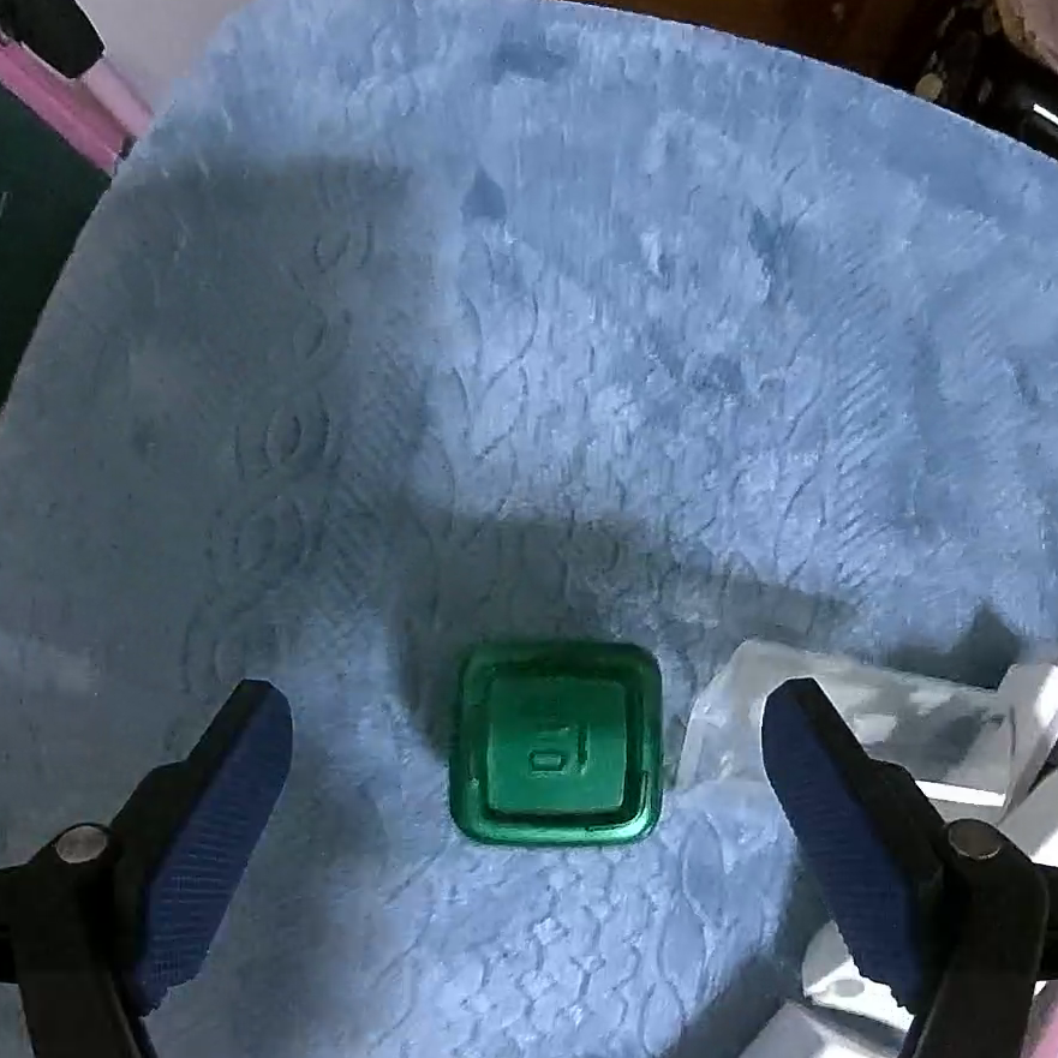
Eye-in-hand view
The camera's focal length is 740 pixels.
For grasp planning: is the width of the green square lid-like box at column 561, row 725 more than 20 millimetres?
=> Yes
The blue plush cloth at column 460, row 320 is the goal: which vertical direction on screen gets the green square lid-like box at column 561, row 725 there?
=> Up
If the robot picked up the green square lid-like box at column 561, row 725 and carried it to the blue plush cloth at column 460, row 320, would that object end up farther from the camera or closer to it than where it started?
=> Farther
